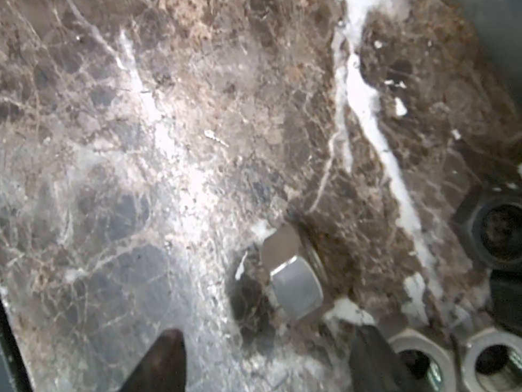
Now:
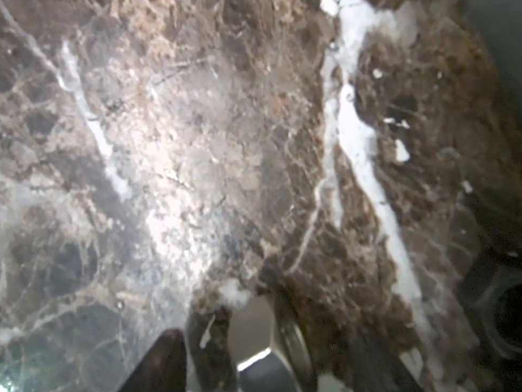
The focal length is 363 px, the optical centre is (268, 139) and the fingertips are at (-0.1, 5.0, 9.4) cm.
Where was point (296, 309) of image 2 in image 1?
[315, 243]
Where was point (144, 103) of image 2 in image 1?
[187, 77]
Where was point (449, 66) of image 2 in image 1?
[437, 35]
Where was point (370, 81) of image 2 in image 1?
[372, 50]
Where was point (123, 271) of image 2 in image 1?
[171, 216]
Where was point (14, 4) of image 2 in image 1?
[81, 2]
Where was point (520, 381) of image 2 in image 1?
[503, 288]
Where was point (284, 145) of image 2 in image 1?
[302, 106]
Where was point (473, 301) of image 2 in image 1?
[462, 224]
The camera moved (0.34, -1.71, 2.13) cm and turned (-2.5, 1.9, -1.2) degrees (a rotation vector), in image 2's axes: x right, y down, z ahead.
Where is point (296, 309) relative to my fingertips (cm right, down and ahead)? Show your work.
Same point in image 1: (315, 243)
Lens distortion: small
With the camera's turn undone = (315, 243) rotated by (2.5, -1.9, 1.2) degrees = (300, 227)
Shift in y = 227 - 309 = -82 px
Pixels from centre = 227 - 139 = 88 px
Depth = (focal length * move down - pixels from centre * move ahead) / shift = (363 * (-1.71) - 88 * 2.13) / (-82) = (-620.73 - 187.44) / (-82) = -808.17 / (-82) = 9.9 cm
Right of the camera ~ 0.7 cm
Down from the camera ~ 4.3 cm
From the fingertips = (right, down, depth) - fingertips = (0.7, 4.3, 9.9) - (-0.1, 5.0, 9.4) = (0.8, -0.7, 0.5) cm
Would closing now pinch that exact spot? maybe
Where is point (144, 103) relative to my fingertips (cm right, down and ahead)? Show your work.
Same point in image 1: (187, 77)
Lens distortion: small
With the camera's turn undone = (187, 77) rotated by (2.5, -1.9, 1.2) degrees = (175, 58)
Shift in y = 58 - 103 = -45 px
Pixels from centre = 58 - 139 = -81 px
Depth = (focal length * move down - pixels from centre * move ahead) / shift = (363 * (-1.71) - (-81) * 2.13) / (-45) = (-620.73 - (-172.53)) / (-45) = -448.2 / (-45) = 10.0 cm
Right of the camera = (x - centre x) * depth / focal length = (144 - 268) * 10.0 / 363 = -3.4 cm
Down from the camera = (y - centre y) * depth / focal length = (103 - 139) * 10.0 / 363 = -1.0 cm
From the fingertips = (right, down, depth) - fingertips = (-3.4, -1.0, 10.0) - (-0.1, 5.0, 9.4) = (-3.3, -6.0, 0.6) cm
Would closing now pinch that exact spot? no
